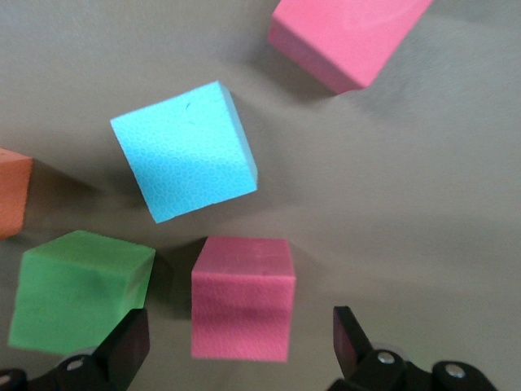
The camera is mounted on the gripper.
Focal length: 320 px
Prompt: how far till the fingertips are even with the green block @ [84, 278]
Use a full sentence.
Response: The approach-axis offset between the TCP and the green block @ [84, 278] is 0.8 inches.

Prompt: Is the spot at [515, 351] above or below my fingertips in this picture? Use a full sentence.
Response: The spot at [515, 351] appears below the fingertips in the picture.

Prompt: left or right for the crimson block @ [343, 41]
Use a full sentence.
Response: To center on the crimson block @ [343, 41], the arm must translate right.

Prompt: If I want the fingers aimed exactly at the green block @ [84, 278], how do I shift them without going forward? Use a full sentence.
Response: Pointing the fingers straight at the green block @ [84, 278] calls for a shift of 3.7 inches left and 0.4 inches up.

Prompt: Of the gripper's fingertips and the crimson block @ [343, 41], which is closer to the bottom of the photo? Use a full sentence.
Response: The gripper's fingertips are nearer the bottom of the photo than the crimson block @ [343, 41].

